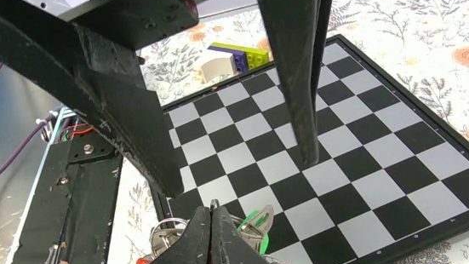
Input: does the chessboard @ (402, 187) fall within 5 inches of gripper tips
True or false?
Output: false
